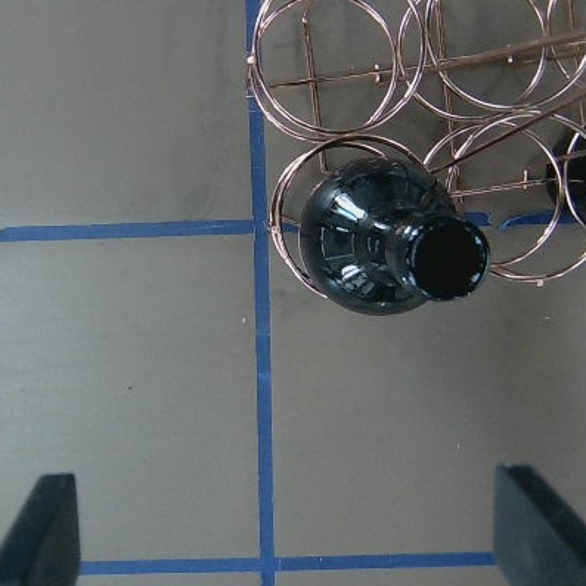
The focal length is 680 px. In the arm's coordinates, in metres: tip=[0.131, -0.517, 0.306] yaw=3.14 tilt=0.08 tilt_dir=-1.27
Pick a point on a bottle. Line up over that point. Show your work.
Bottle: pixel (360, 223)
Spot straight below the gripper: (260, 307)
Gap right in the picture ≈ 0.039 m
Gap up in the picture ≈ 0.059 m
Picture right, in the arm's axes = (cos(yaw), sin(yaw)) = (cos(3.14), sin(3.14)) = (-1.000, 0.002)
Picture up, in the arm's axes = (-sin(yaw), cos(yaw)) = (-0.002, -1.000)
Move = gap right × picture right + gap up × picture up = 0.039 × (-1.000, 0.002) + 0.059 × (-0.002, -1.000) = (-0.039, -0.059) m
New position = tip + move = (0.131, -0.517) + (-0.039, -0.059) = (0.092, -0.576) m
Distance to move = √((-0.039)² + (-0.059)²) = 0.071 m
Lined up before the move (within 0.02 m)? 0.071 ≥ 0.02, so no
